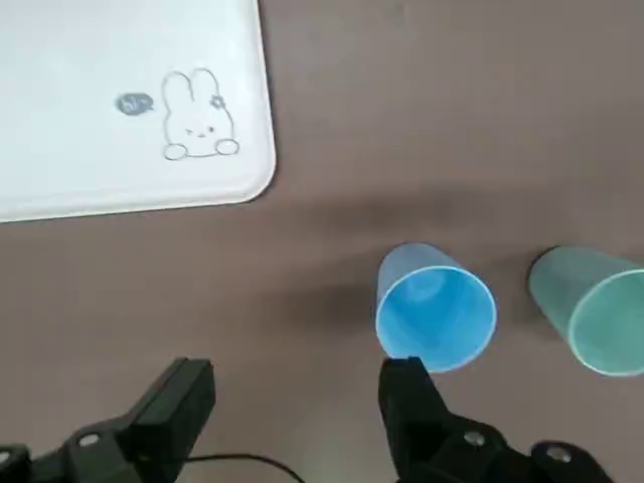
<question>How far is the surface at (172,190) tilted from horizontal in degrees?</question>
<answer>About 6 degrees</answer>
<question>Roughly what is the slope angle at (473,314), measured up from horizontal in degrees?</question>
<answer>About 82 degrees</answer>
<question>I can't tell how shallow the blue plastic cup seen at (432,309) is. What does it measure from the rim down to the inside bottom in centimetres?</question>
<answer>About 8 cm</answer>
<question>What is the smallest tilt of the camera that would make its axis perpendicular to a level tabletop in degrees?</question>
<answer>About 17 degrees</answer>
